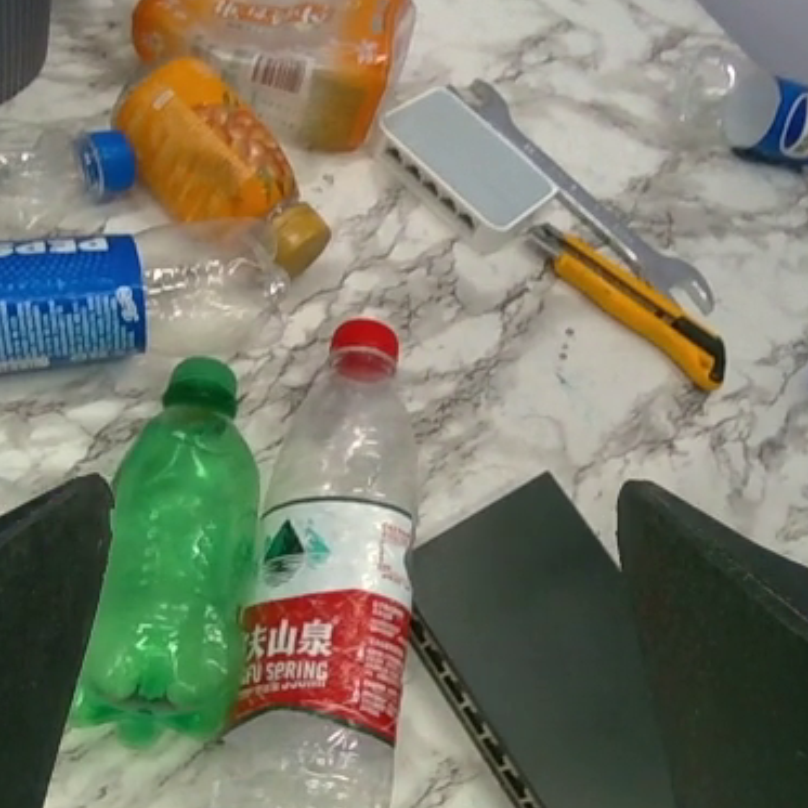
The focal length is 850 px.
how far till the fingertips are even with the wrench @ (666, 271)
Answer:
326 millimeters
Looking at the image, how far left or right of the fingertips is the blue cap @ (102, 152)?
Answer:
135 millimeters to the left
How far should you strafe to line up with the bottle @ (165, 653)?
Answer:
69 millimeters to the left
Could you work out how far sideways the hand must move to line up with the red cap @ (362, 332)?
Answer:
11 millimeters to the left
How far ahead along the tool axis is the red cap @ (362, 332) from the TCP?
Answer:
190 millimeters
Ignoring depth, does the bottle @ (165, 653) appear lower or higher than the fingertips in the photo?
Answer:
lower
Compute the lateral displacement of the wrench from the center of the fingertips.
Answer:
177 millimeters to the right
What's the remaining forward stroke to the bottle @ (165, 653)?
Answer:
29 millimeters
